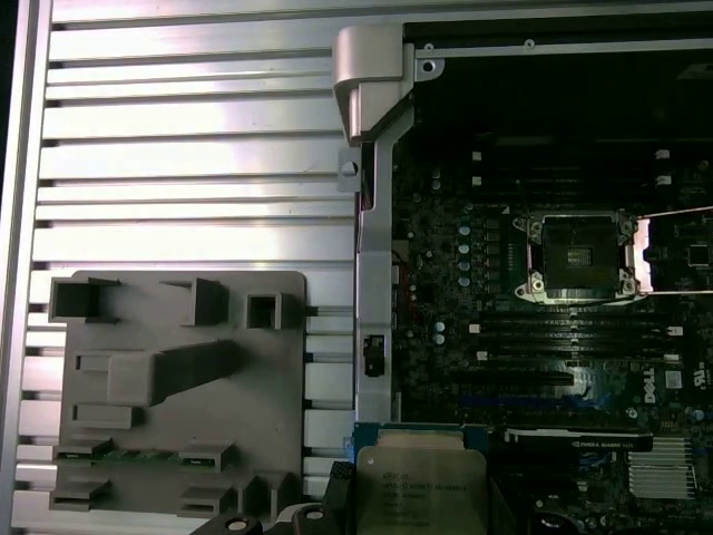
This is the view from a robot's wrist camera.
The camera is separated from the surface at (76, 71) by 0.423m.
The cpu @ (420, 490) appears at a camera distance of 0.138m.
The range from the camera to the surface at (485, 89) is 0.253m.
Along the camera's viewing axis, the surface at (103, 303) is 0.393m out.
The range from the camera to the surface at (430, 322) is 0.350m.
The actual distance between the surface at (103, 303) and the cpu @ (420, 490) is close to 0.358m.
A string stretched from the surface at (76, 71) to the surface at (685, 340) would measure 0.584m.
